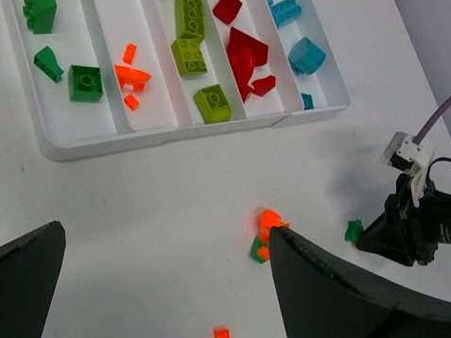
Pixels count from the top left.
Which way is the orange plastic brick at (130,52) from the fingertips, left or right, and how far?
Around 5.9 cm to the left.
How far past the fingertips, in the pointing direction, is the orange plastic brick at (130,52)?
32.3 cm along the approach axis.
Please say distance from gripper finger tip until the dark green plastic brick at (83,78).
I estimate 29.8 cm.
